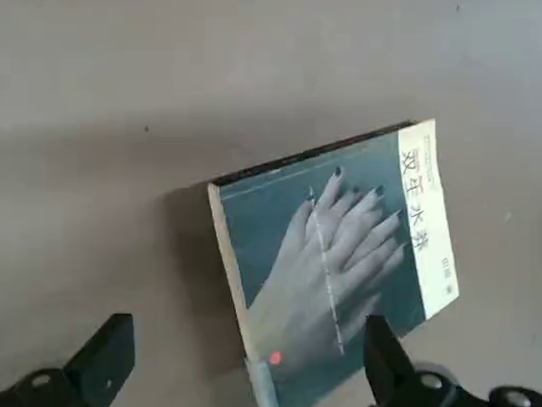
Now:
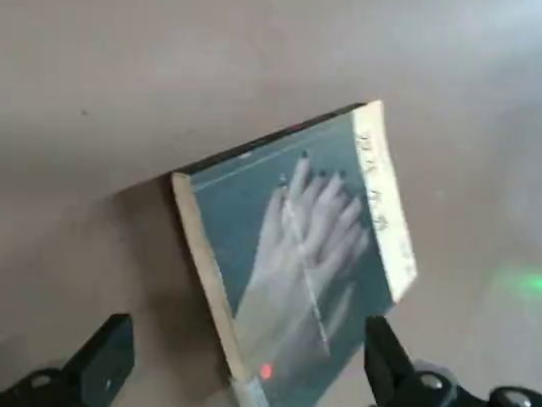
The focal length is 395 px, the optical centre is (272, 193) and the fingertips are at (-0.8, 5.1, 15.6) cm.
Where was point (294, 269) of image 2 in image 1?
[314, 273]
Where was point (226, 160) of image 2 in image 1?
[256, 175]
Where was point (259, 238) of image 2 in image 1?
[282, 244]
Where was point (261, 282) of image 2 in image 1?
[279, 282]
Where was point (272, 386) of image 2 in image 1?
[280, 371]
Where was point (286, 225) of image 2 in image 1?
[310, 234]
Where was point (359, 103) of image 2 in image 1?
[405, 122]
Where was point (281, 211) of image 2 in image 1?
[306, 221]
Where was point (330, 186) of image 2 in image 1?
[364, 201]
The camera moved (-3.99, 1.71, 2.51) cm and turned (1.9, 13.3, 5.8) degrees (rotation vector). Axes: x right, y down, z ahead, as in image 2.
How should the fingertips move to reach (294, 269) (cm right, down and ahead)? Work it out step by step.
Same point in image 1: (314, 273)
Lens distortion: small
With the camera's turn undone = (314, 273) rotated by (-1.9, -13.3, -5.8) degrees = (231, 287)
Disparity in x = 231 - 294 = -63 px
Pixels from centre = 231 - 272 = -41 px
Depth = (focal length · move right - pixels from centre · move ahead) / disparity = (395 · (-3.99) - (-41) · 2.51) / (-63) = (-1576.05 - (-102.91)) / (-63) = -1473.14 / (-63) = 23.4 cm
Right of the camera = (x - centre x) · depth / focal length = (294 - 272) · 23.4 / 395 = 1.3 cm
Down from the camera = (y - centre y) · depth / focal length = (269 - 193) · 23.4 / 395 = 4.5 cm
Offset = (right, down, depth) - fingertips = (1.3, 4.5, 23.4) - (-0.8, 5.1, 15.6) = (2.1, -0.6, 7.8) cm
Would closing now pinch that exact spot? no
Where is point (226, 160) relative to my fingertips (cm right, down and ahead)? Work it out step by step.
Same point in image 1: (256, 175)
Lens distortion: small
With the camera's turn undone = (256, 175) rotated by (-1.9, -13.3, -5.8) degrees = (161, 194)
Disparity in x = 161 - 226 = -65 px
Pixels from centre = 161 - 272 = -111 px
Depth = (focal length · move right - pixels from centre · move ahead) / disparity = (395 · (-3.99) - (-111) · 2.51) / (-65) = (-1576.05 - (-278.61)) / (-65) = -1297.44 / (-65) = 20.0 cm
Right of the camera = (x - centre x) · depth / focal length = (226 - 272) · 20.0 / 395 = -2.3 cm
Down from the camera = (y - centre y) · depth / focal length = (160 - 193) · 20.0 / 395 = -1.7 cm
Offset = (right, down, depth) - fingertips = (-2.3, -1.7, 20.0) - (-0.8, 5.1, 15.6) = (-1.5, -6.8, 4.4) cm
Would closing now pinch that exact spot? no
